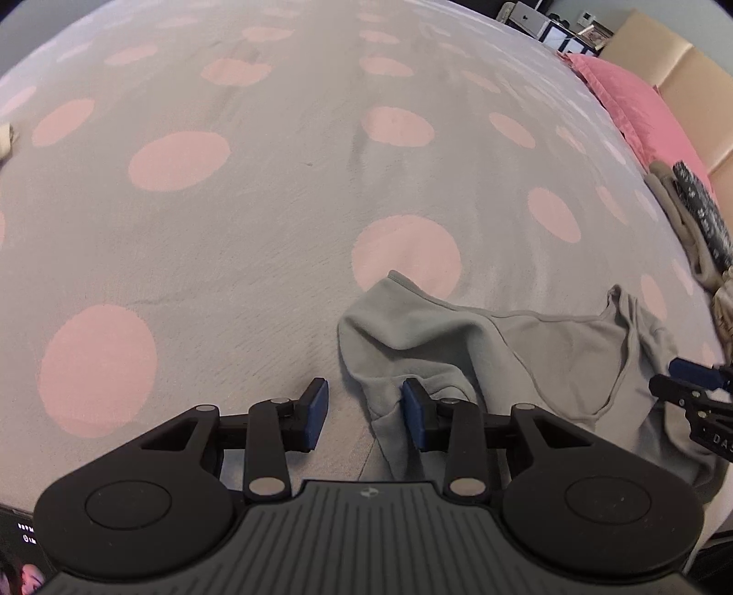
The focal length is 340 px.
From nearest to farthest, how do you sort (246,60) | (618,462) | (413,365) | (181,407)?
(618,462), (181,407), (413,365), (246,60)

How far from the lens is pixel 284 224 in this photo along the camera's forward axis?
7.70 inches

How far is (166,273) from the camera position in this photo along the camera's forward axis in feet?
0.53

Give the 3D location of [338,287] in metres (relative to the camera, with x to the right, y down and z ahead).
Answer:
(-0.016, -0.011, 0.186)

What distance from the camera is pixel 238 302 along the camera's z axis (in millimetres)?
166

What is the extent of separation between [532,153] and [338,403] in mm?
373

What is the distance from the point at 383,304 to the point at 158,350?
0.12 metres

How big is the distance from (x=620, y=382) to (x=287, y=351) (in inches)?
9.88

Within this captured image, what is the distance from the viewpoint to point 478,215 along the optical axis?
0.25 metres

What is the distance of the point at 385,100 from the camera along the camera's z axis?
0.993 feet

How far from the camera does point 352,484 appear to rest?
2.42 inches

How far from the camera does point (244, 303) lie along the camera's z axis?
167 millimetres

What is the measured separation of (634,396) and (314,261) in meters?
0.28

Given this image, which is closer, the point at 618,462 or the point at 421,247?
the point at 618,462

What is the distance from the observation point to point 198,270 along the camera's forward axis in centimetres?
16.7

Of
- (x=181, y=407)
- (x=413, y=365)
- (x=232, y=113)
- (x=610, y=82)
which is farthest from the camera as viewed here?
(x=610, y=82)

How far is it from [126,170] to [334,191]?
153mm

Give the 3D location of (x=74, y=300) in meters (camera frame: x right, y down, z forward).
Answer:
(-0.163, -0.003, 0.138)

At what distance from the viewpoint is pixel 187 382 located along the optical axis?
14.2 cm

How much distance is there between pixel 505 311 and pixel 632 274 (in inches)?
9.21

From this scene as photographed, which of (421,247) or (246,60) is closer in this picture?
(421,247)

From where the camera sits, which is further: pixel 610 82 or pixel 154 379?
pixel 610 82

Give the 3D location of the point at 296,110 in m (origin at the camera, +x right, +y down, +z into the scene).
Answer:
(-0.062, -0.169, 0.256)
